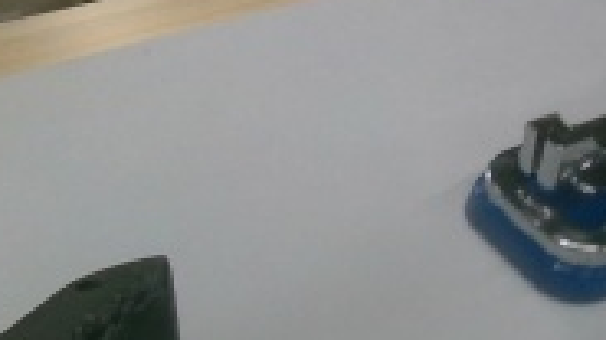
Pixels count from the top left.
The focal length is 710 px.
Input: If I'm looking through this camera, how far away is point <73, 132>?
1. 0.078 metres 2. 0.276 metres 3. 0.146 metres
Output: 2.
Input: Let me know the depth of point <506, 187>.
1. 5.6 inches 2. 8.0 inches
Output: 2.
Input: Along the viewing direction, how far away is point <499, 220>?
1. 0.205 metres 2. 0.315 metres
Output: 1.
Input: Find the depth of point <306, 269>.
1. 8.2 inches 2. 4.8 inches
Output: 1.
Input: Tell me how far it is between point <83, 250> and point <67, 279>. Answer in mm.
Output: 12 millimetres
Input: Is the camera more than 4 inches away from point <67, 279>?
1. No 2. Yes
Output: 2.
